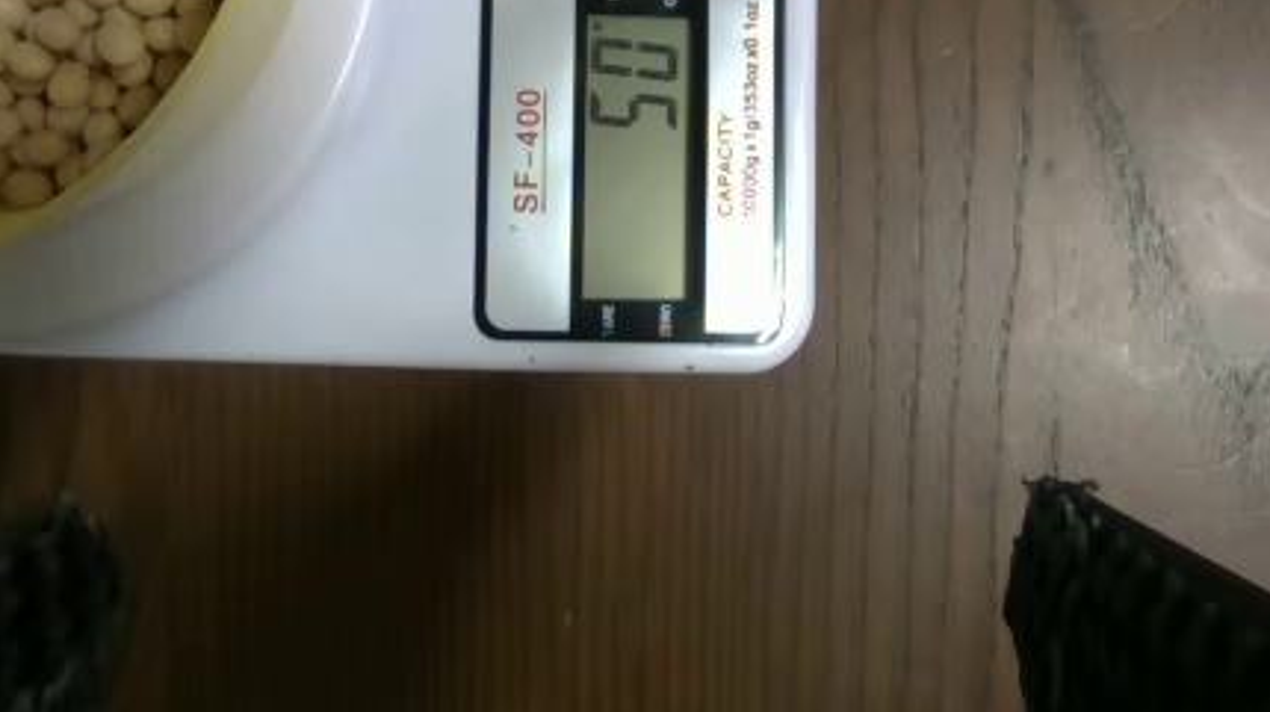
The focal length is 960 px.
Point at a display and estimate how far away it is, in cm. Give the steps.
Position in the image: (636, 45)
Opposite edges: (633, 300), (639, 20)
Span in the image = √((639 - 633)² + (300 - 20)²) = 280 px
Physical span ≈ 5.1 cm
Depth = focal length · physical span / span in the image = 960 · 5.1 / 280 = 17.5 cm
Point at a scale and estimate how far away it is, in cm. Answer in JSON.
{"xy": [497, 187], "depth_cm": 17.4}
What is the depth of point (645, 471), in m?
0.190
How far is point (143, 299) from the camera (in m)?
0.167
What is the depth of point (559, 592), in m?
0.189
